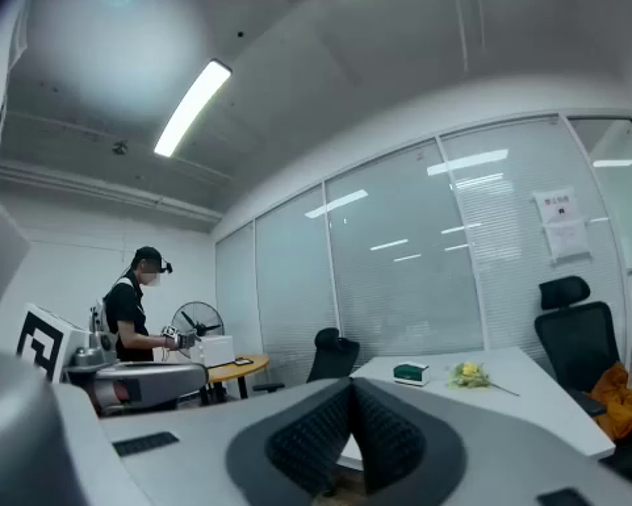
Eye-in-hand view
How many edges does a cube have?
Twelve edges
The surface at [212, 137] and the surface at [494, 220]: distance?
3.57 m
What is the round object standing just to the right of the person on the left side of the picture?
It is a large fan with a round wire guard.
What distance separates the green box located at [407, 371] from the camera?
0.74 m
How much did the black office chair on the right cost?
I can't tell what the chair cost from a photo.
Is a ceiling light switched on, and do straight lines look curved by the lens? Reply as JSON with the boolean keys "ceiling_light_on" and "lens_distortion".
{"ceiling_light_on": true, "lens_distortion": true}
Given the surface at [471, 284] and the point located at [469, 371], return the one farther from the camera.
the surface at [471, 284]
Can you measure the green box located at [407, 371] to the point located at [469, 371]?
0.28 m
